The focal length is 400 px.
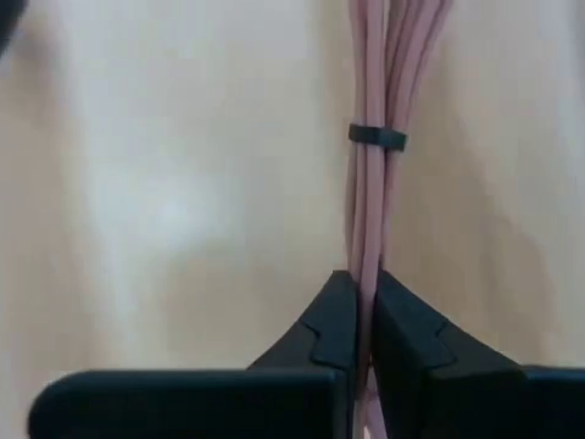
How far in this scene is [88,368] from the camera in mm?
140

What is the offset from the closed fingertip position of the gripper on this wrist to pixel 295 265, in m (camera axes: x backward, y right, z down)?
(-0.029, -0.018, -0.004)

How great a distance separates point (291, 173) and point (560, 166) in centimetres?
9.6

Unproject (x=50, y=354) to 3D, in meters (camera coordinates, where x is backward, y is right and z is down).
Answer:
(-0.140, -0.082, 0.046)

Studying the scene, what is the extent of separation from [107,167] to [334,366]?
11.2 cm

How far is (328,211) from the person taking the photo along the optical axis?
0.137 meters

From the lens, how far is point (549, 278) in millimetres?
135

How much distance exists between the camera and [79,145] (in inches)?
5.45

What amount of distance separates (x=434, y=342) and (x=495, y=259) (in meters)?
0.086

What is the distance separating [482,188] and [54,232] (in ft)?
0.486

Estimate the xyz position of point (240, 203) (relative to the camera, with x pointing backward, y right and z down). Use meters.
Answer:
(-0.137, -0.017, -0.006)

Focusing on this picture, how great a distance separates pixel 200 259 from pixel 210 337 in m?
0.027

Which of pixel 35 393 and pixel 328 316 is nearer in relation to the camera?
pixel 328 316

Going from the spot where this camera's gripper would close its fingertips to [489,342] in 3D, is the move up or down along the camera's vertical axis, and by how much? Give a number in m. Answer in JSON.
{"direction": "down", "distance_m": 0.024}

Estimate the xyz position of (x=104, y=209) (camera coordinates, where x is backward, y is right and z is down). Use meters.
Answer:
(-0.139, -0.063, -0.003)

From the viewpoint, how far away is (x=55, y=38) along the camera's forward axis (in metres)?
0.138

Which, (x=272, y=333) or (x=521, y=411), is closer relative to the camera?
(x=521, y=411)

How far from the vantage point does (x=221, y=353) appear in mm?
139

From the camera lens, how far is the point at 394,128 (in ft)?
0.301

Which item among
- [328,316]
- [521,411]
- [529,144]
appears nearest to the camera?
[521,411]

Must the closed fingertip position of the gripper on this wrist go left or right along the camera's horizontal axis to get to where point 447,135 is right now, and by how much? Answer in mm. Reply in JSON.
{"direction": "right", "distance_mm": 35}

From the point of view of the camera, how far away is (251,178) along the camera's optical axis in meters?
0.137

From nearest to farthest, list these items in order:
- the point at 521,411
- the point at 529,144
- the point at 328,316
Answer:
the point at 521,411 < the point at 328,316 < the point at 529,144

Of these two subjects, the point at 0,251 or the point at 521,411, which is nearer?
the point at 521,411

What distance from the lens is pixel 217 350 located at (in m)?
0.139

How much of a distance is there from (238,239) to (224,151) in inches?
1.19

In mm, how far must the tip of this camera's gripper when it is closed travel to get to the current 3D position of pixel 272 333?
44
